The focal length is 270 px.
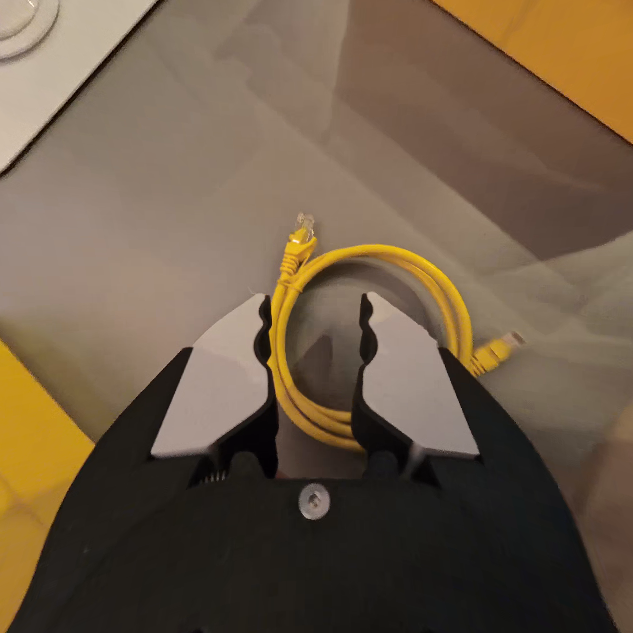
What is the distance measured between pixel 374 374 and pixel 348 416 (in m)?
0.089

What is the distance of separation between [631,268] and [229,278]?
25.2 centimetres

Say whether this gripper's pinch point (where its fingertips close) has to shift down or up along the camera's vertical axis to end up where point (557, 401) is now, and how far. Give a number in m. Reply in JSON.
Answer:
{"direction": "down", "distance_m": 0.061}

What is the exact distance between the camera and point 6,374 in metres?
0.153

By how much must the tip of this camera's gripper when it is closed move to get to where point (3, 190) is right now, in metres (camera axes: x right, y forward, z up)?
(-0.219, 0.043, 0.078)

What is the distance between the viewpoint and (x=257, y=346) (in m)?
0.093

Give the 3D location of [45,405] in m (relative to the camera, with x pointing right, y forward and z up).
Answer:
(-0.156, 0.152, -0.051)

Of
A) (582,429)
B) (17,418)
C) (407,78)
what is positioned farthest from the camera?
(407,78)

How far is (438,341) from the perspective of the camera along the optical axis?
0.542 feet

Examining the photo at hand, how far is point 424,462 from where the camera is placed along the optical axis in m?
0.060

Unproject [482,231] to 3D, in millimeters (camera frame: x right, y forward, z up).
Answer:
(106, 170, 54)

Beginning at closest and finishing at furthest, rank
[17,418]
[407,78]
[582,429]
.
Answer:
[17,418] → [582,429] → [407,78]

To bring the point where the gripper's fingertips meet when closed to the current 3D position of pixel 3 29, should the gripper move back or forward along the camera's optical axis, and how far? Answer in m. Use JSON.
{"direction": "forward", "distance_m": 0.042}

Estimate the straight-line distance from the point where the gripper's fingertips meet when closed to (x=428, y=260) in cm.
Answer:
8.0

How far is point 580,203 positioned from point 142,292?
0.944 ft

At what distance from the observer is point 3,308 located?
0.584ft

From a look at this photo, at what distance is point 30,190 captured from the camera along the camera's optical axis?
0.606 feet

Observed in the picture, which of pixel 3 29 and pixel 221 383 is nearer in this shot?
pixel 221 383

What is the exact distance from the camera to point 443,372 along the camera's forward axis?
0.081m

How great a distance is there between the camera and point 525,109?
175 millimetres

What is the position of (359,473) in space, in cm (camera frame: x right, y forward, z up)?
(2.6, 16.0, -9.5)

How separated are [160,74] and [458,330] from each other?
268mm

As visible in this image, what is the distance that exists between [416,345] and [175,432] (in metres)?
0.076

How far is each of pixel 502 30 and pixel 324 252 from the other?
0.179 metres

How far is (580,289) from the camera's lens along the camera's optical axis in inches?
6.46

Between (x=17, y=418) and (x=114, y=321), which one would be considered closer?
(x=17, y=418)

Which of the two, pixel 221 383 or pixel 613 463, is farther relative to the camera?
pixel 613 463
